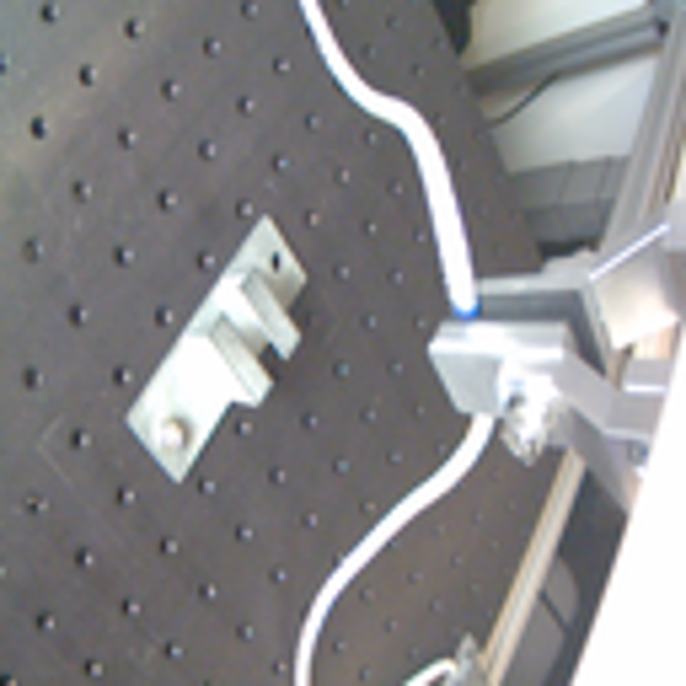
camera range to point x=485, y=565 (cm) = 34.7
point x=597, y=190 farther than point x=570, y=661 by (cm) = 27.8
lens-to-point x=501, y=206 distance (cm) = 35.0
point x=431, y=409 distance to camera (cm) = 31.3
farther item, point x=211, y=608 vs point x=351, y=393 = point x=351, y=393
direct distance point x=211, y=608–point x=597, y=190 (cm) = 68.2
